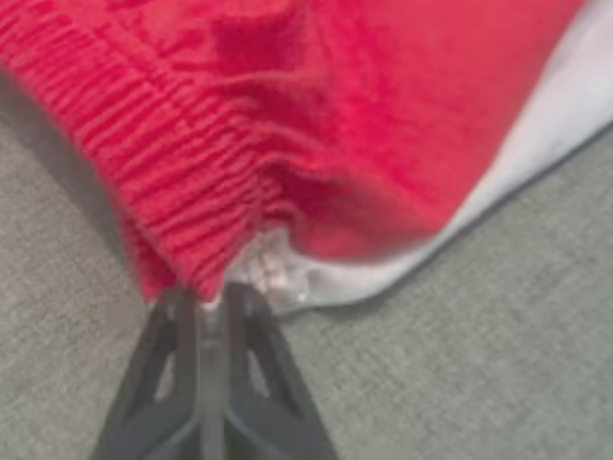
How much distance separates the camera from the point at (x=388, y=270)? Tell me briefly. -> I'd estimate 121 millimeters.
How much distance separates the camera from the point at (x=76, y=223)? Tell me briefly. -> I'd estimate 124 millimeters.
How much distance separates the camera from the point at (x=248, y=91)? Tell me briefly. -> I'd estimate 119 millimeters.
